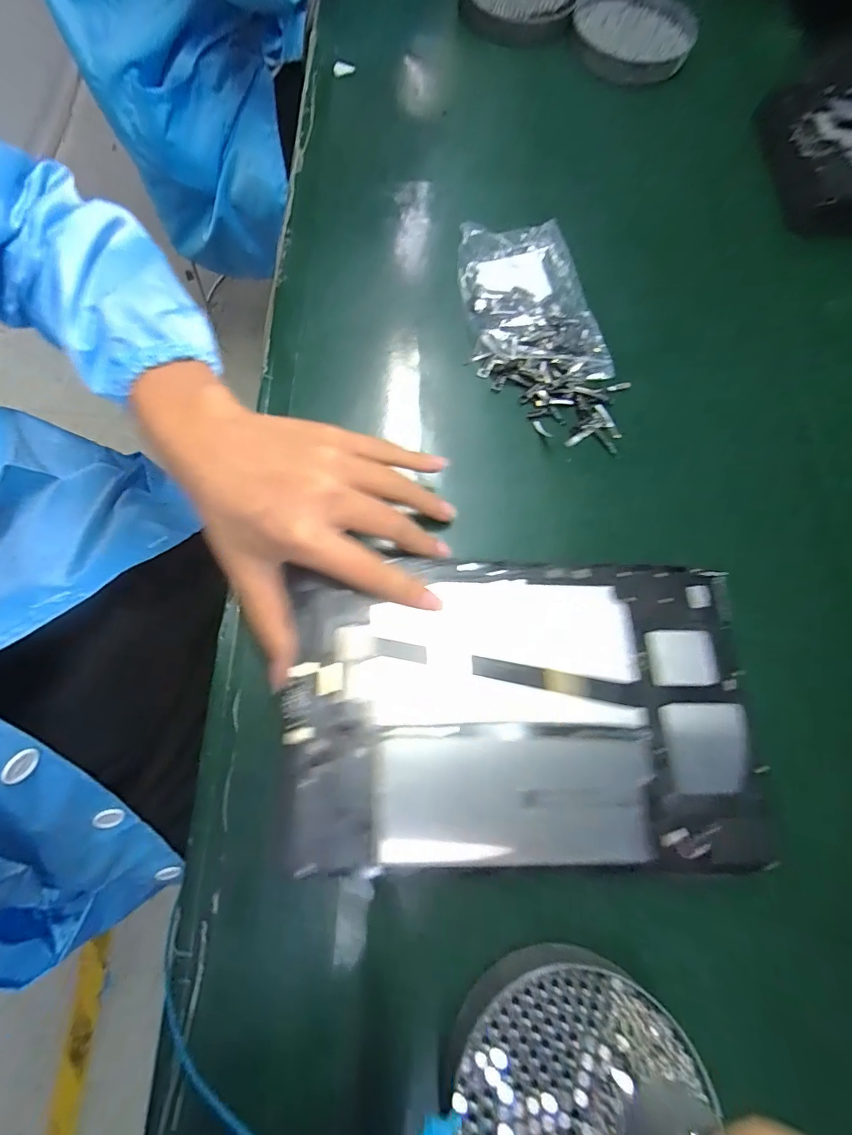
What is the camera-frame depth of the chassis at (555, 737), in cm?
24.2
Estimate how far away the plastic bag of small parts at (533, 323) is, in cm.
34.4
